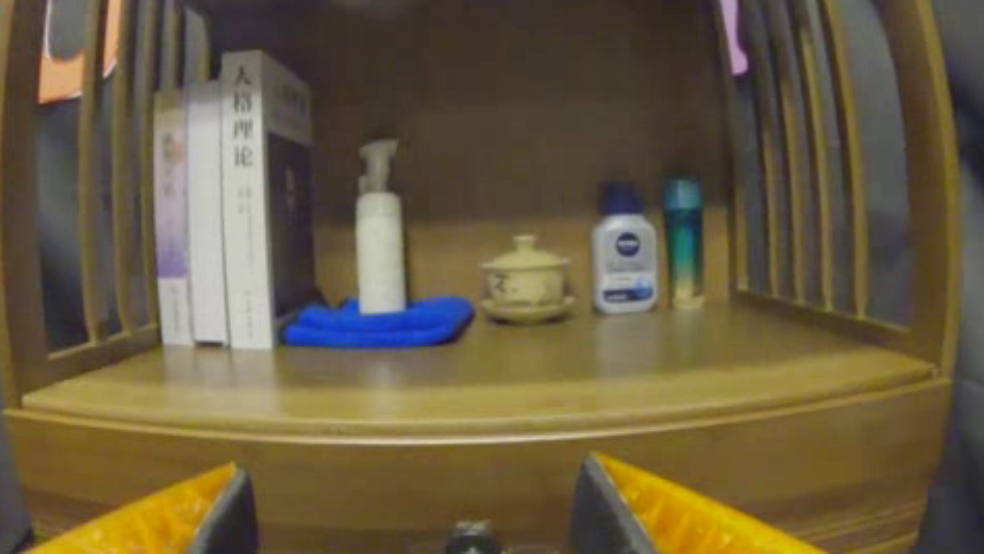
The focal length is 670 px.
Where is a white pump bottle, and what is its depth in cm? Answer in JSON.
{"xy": [383, 214], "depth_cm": 61.5}
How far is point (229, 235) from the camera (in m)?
0.51
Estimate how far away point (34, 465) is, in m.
0.32
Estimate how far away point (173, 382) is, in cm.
39.5
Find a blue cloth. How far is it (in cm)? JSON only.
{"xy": [428, 324], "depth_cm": 50.9}
